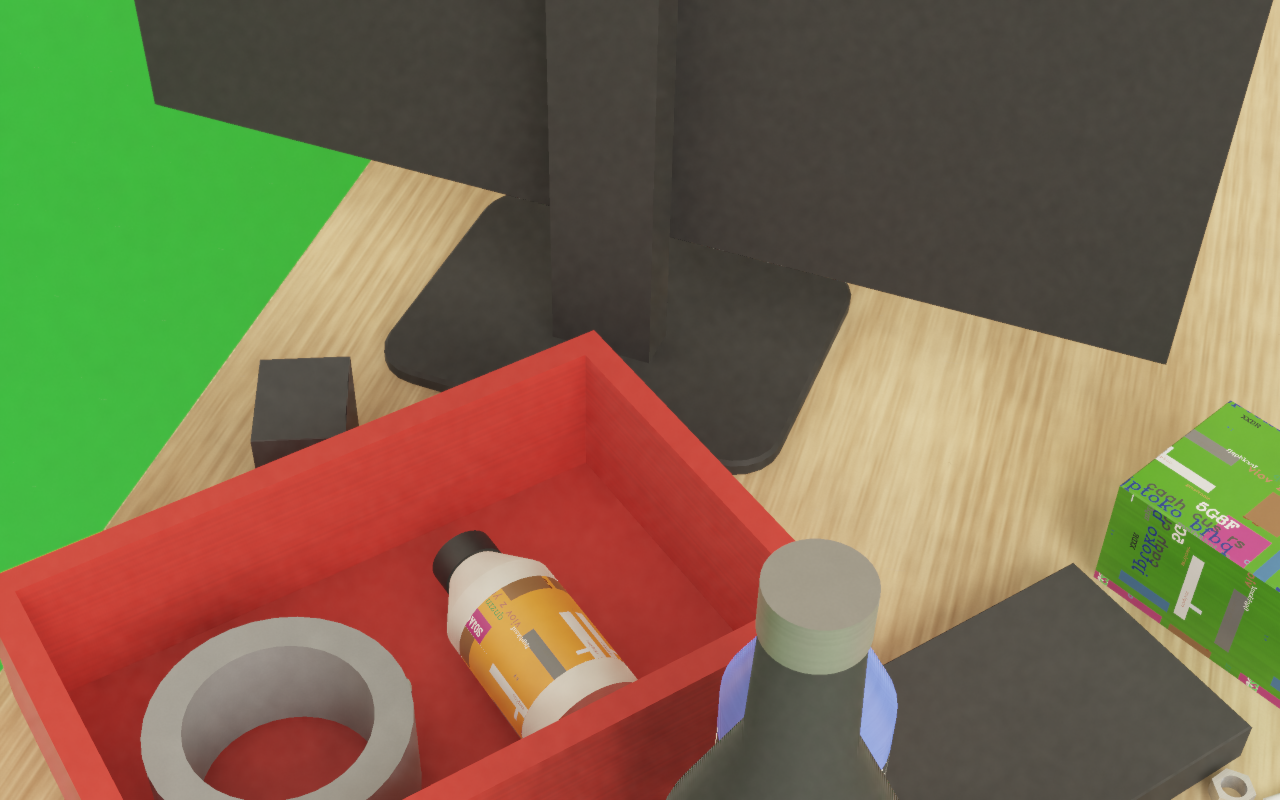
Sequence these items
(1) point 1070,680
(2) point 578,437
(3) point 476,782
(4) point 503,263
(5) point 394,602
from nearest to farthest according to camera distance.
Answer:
1. (3) point 476,782
2. (1) point 1070,680
3. (5) point 394,602
4. (2) point 578,437
5. (4) point 503,263

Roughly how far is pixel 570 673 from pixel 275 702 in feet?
0.43

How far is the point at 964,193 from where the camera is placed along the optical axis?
82.4 centimetres

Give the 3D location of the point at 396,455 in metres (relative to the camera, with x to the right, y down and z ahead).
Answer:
(-0.110, 0.025, 0.809)

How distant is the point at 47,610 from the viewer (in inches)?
29.34

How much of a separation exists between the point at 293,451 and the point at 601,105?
0.714 ft

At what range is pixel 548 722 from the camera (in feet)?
2.36

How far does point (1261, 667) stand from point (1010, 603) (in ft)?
0.36

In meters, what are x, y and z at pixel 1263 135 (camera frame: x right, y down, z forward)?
(0.390, -0.165, 1.115)

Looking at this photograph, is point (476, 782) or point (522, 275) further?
point (522, 275)

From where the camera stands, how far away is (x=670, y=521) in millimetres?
828

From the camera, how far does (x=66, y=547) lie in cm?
74.7

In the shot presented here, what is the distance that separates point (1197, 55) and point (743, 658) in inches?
12.78

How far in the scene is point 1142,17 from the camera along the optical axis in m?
0.74

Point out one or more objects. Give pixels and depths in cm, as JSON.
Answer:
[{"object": "nut", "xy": [1231, 782], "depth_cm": 75.6}, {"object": "monitor", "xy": [755, 157], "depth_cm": 85.6}]

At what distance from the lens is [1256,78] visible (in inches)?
45.77

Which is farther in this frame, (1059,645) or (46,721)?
(1059,645)

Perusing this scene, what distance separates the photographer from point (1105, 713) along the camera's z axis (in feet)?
2.49
